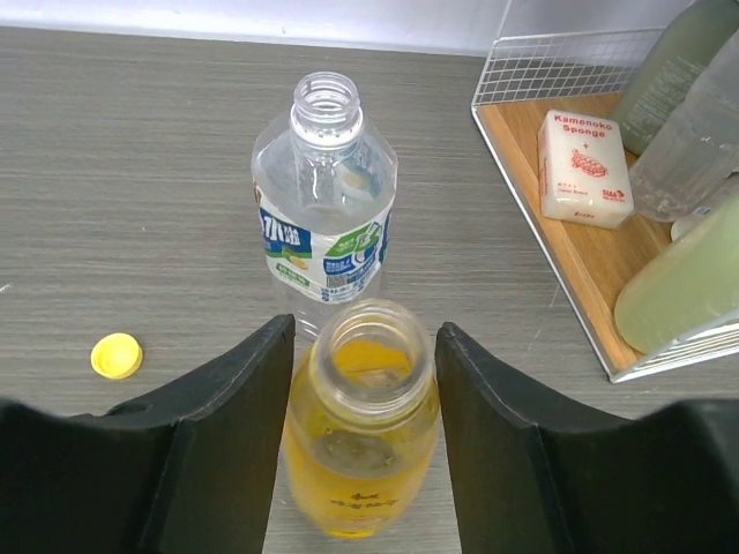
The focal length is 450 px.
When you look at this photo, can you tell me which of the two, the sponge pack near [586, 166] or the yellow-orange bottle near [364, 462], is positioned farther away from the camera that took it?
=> the sponge pack
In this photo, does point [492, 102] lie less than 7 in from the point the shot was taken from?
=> no
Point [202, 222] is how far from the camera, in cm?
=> around 38.0 cm
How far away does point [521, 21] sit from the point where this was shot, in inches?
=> around 20.8 in
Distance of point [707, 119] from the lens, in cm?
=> around 32.7 cm
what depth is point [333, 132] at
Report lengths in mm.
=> around 187 mm
